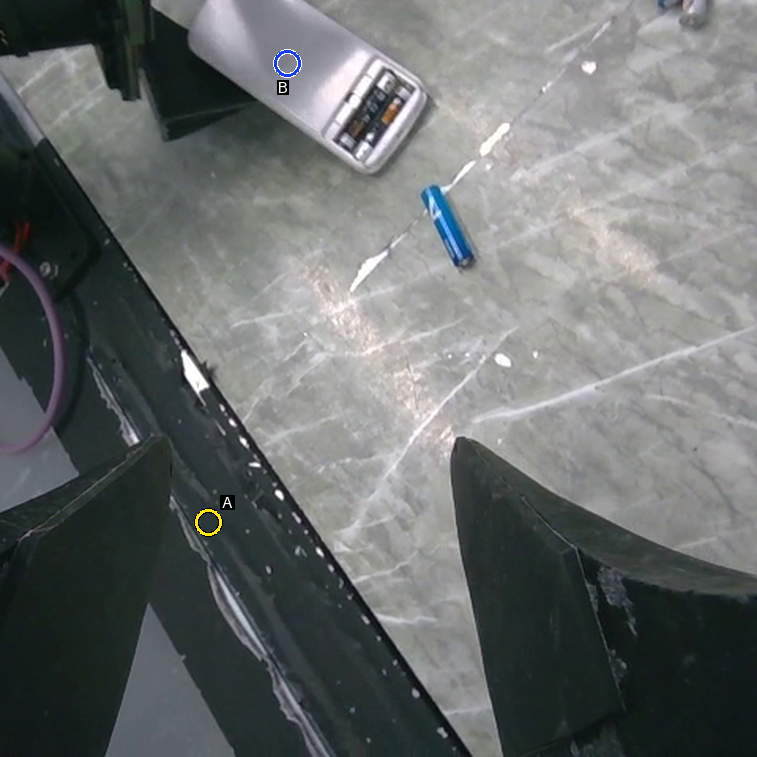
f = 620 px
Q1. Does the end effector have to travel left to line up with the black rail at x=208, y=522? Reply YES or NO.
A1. YES

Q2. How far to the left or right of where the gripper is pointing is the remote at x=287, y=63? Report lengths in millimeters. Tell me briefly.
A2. Roughly 20 millimeters left for the remote at x=287, y=63.

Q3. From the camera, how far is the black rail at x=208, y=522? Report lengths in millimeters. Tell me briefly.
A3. Depth: 364 millimeters.

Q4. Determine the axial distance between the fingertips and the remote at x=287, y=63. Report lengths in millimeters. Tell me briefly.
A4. Looks like 265 millimeters.

